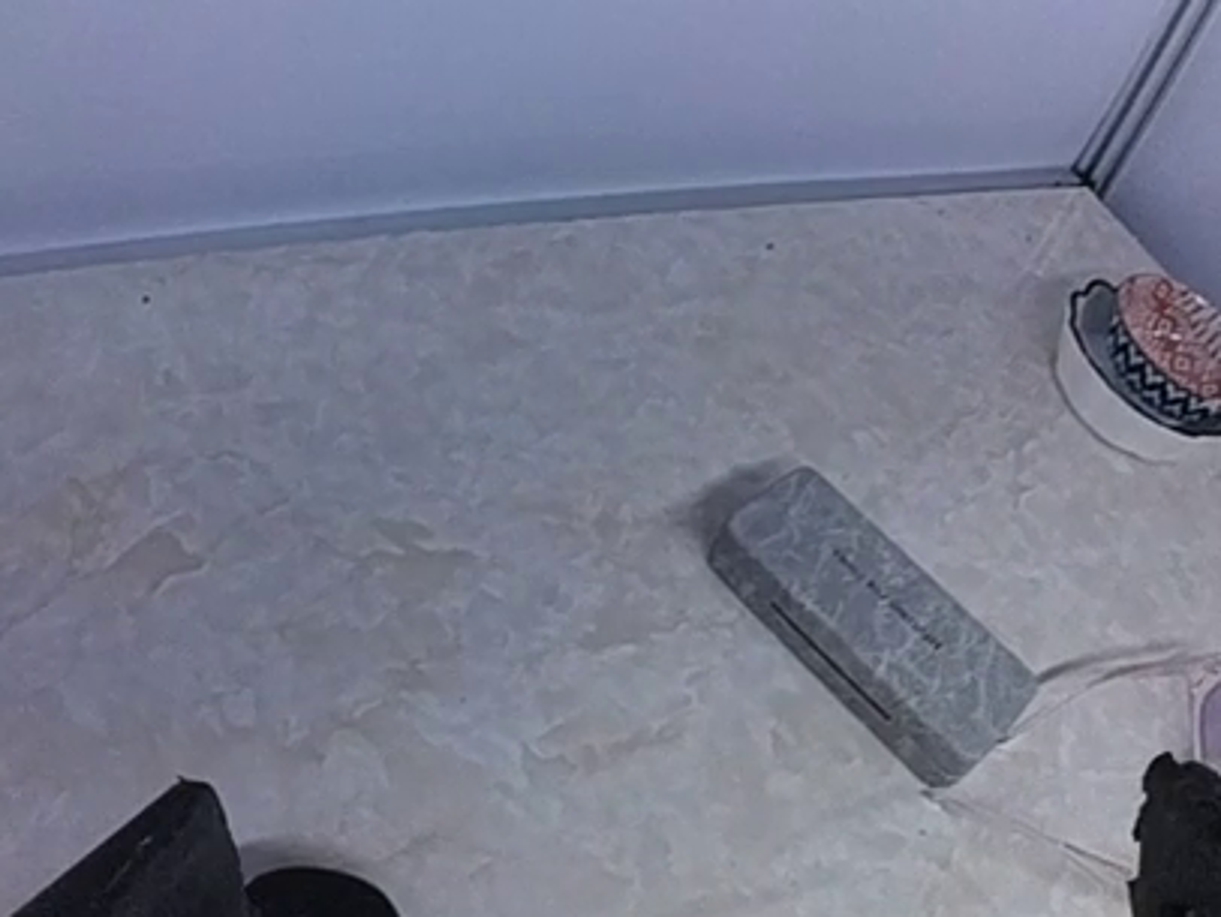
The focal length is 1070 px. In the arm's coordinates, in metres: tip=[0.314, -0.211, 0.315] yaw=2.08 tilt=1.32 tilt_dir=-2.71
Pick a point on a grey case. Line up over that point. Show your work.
Grey case: pixel (864, 617)
Spot straight below the gripper: below the picture
Offset right in the picture: about 0.163 m
Offset up in the picture: about 0.217 m
Picture right, in the arm's axes = (cos(yaw), sin(yaw)) = (cos(2.08), sin(2.08)) = (-0.487, 0.873)
Picture up, in the arm's axes = (-sin(yaw), cos(yaw)) = (-0.873, -0.487)
Move = offset right * picture right + offset up * picture up = 0.163 * (-0.487, 0.873) + 0.217 * (-0.873, -0.487) = (-0.269, 0.037) m
New position = tip + move = (0.314, -0.211) + (-0.269, 0.037) = (0.045, -0.174) m
Distance to move = sqrt((-0.269)^2 + 0.037^2) = 0.272 m
Lined up already (within 0.02 m)? 0.272 >= 0.02, so no
